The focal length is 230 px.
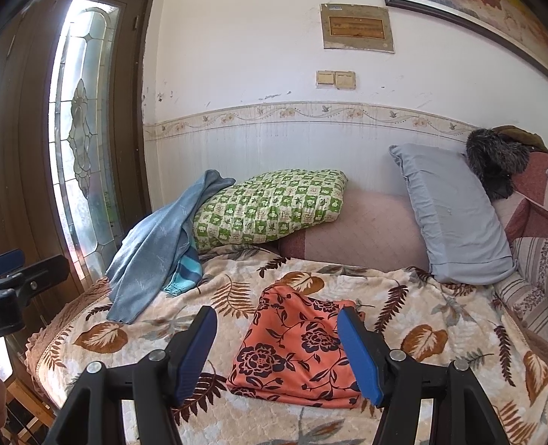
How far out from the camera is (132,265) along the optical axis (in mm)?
618

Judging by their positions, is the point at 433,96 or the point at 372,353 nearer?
the point at 372,353

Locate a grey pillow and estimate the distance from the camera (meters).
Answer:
(448, 215), 0.585 meters

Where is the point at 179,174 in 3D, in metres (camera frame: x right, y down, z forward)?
(-0.549, -0.291, 1.256)

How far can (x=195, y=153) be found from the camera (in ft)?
3.88

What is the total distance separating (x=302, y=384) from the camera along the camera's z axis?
0.978ft

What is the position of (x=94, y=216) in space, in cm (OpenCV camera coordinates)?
(-88.9, -5.9, 89.8)

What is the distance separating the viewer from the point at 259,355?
33.3 cm

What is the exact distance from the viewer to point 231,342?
0.43 meters

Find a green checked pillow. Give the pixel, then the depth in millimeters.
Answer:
[266, 207], 745 millimeters

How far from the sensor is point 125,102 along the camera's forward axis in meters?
0.96

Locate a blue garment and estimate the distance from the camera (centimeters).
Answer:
[150, 256], 65.4 centimeters

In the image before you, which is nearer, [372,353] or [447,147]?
[372,353]

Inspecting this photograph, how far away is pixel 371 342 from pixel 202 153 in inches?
48.79

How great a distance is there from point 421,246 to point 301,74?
878 millimetres

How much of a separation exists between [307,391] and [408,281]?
47.3 cm

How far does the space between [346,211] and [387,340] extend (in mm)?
467

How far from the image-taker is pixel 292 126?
39.25 inches

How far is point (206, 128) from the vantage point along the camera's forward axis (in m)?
1.12

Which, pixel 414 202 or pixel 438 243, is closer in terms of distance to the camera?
pixel 438 243
